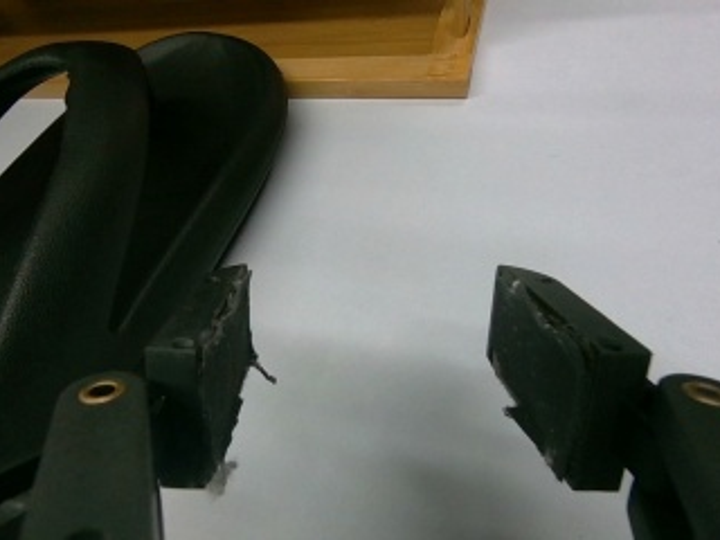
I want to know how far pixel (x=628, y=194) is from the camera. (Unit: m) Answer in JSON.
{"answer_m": 0.172}

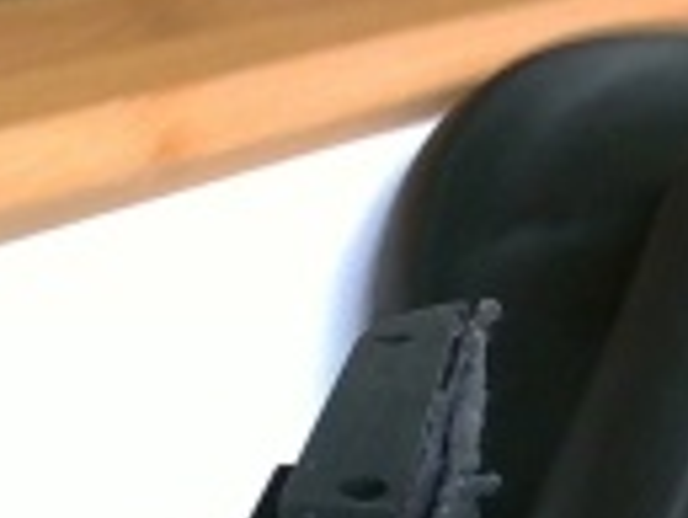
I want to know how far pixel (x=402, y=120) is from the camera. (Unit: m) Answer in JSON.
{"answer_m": 0.260}

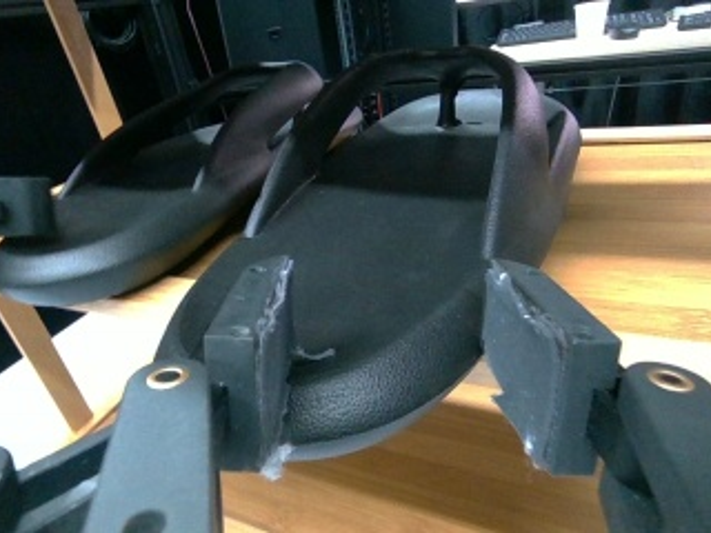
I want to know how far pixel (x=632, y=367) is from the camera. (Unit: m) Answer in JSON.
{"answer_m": 0.070}

